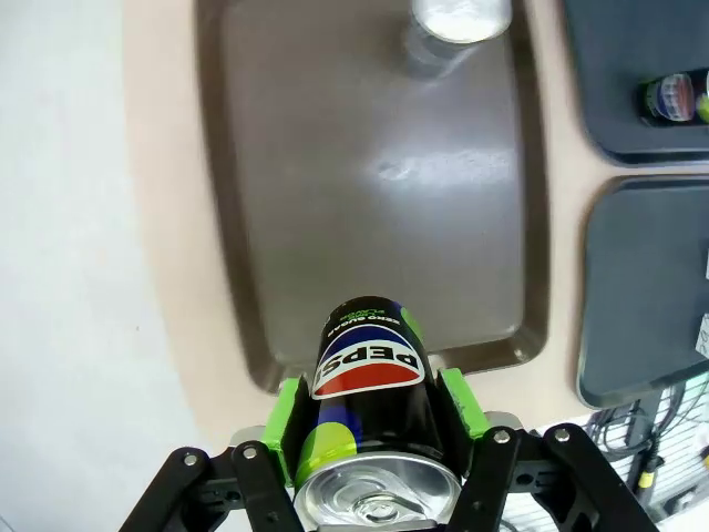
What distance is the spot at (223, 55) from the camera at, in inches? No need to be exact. ~12 in.
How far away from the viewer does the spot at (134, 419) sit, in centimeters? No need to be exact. ~43 cm.
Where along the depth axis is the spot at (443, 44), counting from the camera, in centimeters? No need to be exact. ~21 cm.
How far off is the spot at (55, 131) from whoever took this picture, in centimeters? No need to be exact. ~33 cm.
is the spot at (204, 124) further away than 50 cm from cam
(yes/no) No.
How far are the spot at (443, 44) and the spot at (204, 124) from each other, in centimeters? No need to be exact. ~20 cm.
